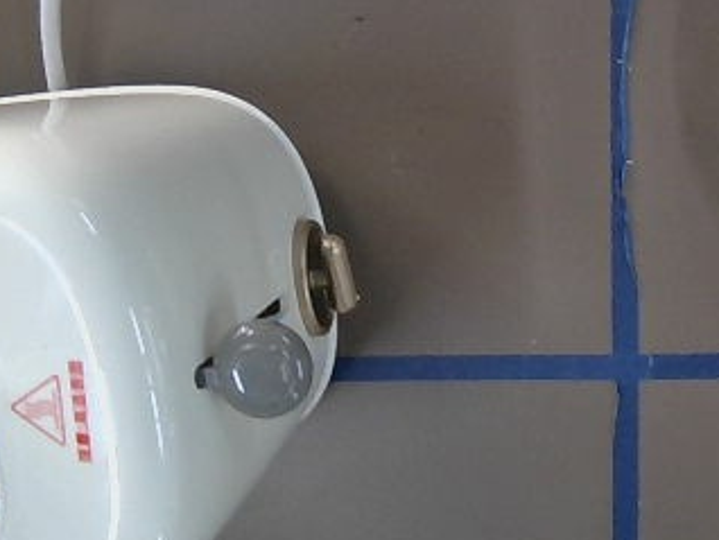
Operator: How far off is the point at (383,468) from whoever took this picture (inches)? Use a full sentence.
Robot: Along the camera's viewing axis, the point at (383,468) is 16.2 inches out.
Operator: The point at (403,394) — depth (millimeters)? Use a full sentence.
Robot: The range from the camera to the point at (403,394) is 404 millimeters.
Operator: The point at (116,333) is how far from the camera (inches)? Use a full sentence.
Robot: Seen from the camera, the point at (116,333) lies at a depth of 9.6 inches.
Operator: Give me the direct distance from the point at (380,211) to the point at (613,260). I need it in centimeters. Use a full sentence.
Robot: Measured point to point, the point at (380,211) and the point at (613,260) are 8.7 centimeters apart.
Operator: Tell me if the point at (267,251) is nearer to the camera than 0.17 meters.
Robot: No
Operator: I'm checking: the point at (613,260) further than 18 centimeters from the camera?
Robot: Yes
